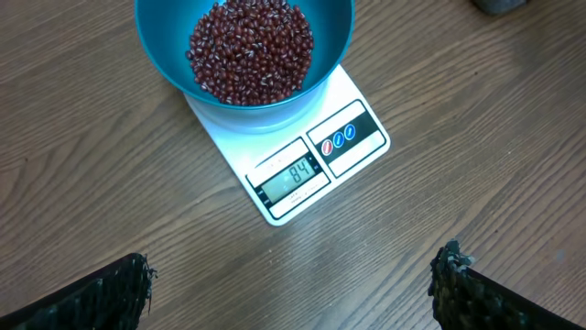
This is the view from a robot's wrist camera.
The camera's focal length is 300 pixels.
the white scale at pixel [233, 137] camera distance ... 11 in
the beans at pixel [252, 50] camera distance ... 11 in
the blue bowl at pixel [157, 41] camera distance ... 9 in
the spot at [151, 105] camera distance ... 12 in
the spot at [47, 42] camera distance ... 12 in
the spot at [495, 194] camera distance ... 13 in
